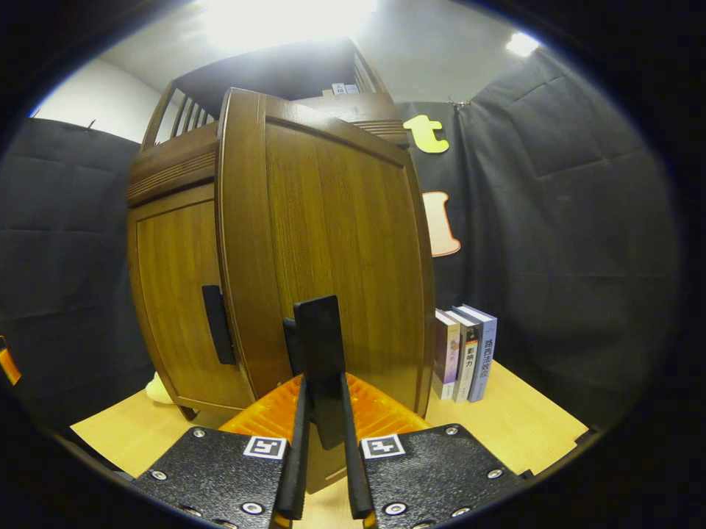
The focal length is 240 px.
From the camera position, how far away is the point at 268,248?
5.69 inches

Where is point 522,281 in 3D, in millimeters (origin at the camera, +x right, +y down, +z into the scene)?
(610, 61, 681)

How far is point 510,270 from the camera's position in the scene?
2.442 feet

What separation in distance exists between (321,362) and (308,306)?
41mm

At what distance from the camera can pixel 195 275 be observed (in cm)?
28.4

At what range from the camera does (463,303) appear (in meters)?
0.98

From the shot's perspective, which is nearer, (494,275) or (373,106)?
(373,106)

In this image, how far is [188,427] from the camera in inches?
12.13

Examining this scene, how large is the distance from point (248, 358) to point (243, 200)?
11.1 cm

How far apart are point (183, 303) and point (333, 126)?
0.34 m

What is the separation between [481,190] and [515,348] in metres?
0.74

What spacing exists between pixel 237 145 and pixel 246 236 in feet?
0.23

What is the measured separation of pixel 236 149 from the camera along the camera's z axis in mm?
120

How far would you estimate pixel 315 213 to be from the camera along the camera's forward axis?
0.18 m

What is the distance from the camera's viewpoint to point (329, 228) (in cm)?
19.3

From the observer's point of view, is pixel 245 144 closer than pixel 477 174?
Yes

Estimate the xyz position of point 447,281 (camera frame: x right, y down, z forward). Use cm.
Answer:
(42.4, 8.4, 99.0)

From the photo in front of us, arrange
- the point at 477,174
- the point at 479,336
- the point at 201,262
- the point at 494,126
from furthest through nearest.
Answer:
the point at 477,174 → the point at 494,126 → the point at 479,336 → the point at 201,262

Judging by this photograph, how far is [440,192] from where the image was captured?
3.211ft

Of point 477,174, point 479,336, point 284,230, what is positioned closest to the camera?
point 284,230

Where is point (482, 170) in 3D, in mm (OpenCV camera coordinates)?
(583, -464, 849)

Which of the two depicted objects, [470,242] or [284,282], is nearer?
[284,282]

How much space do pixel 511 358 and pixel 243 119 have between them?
1043 millimetres
